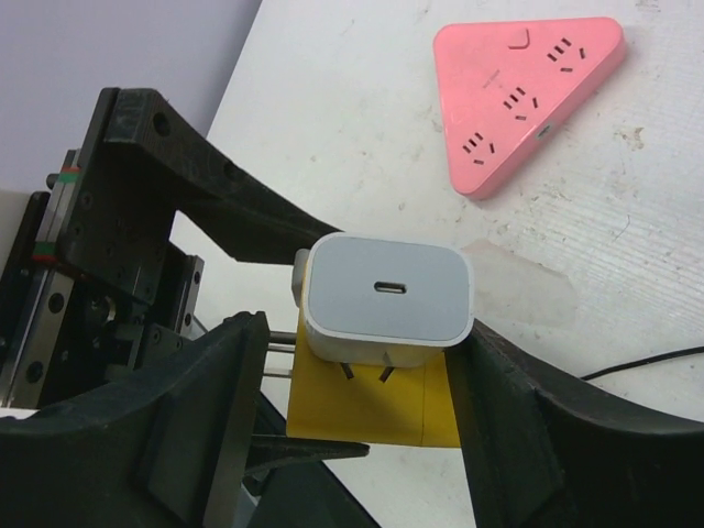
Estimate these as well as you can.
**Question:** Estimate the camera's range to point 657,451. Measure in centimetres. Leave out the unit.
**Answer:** 4.4

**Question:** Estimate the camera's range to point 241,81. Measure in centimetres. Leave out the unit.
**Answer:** 63.7

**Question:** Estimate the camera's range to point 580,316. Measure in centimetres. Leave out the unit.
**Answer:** 31.7

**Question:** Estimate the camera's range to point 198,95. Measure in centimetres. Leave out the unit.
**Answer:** 66.9

